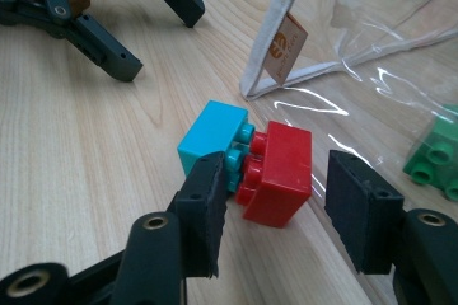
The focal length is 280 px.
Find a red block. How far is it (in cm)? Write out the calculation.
Pixel: (274, 189)
Edges: (243, 167), (311, 182)
Span in pixels = √((311 - 243)² + (182 - 167)²) = 70 px
Actual span ≈ 2.3 cm
Distance = focal length × actual span / span in pixels = 280 × 2.3 / 70 = 9.2 cm
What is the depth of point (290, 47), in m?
0.14
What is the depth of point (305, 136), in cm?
9.7
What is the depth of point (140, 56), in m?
0.21
